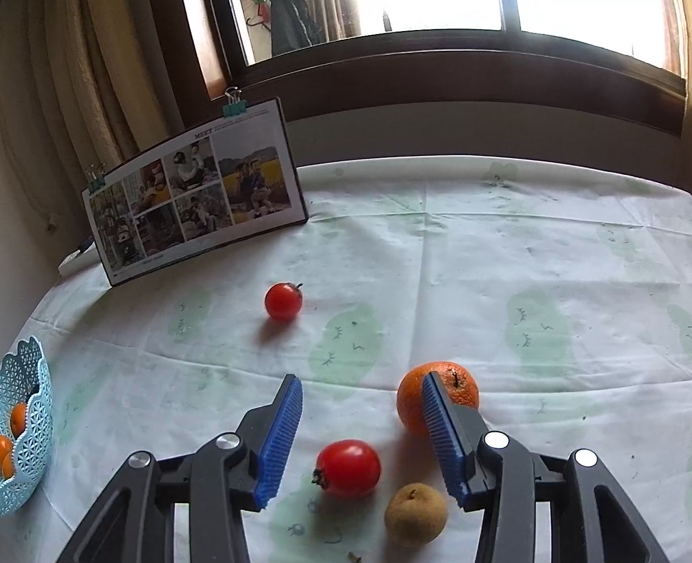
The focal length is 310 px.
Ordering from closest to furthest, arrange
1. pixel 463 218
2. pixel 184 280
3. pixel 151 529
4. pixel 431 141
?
pixel 151 529, pixel 463 218, pixel 184 280, pixel 431 141

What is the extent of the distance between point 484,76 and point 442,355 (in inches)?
23.37

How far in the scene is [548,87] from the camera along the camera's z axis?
44.6 centimetres

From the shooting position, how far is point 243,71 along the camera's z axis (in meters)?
0.689

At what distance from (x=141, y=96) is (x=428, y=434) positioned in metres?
0.894

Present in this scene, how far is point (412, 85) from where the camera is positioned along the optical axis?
0.538 metres

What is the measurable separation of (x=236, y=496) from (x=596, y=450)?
0.531 feet

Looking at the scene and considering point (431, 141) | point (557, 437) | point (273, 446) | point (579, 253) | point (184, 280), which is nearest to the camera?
point (273, 446)

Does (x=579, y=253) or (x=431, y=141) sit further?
(x=431, y=141)

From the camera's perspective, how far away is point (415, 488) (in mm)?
105

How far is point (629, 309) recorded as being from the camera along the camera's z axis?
0.156m

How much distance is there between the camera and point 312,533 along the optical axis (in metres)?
0.110

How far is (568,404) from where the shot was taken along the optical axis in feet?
0.415

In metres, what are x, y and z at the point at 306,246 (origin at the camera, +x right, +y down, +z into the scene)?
(-0.038, -0.033, 0.295)

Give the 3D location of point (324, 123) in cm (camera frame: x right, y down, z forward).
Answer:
(-5.1, -35.1, 63.0)

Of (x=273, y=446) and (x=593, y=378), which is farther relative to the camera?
(x=593, y=378)

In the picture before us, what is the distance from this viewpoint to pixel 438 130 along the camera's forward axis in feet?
1.881

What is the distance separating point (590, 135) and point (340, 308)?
0.663 meters

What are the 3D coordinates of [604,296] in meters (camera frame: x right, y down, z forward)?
(0.190, 0.007, 0.172)

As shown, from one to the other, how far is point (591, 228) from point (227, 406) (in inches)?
13.59

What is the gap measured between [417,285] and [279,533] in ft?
0.601

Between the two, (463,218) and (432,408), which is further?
(463,218)

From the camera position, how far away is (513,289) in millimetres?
199
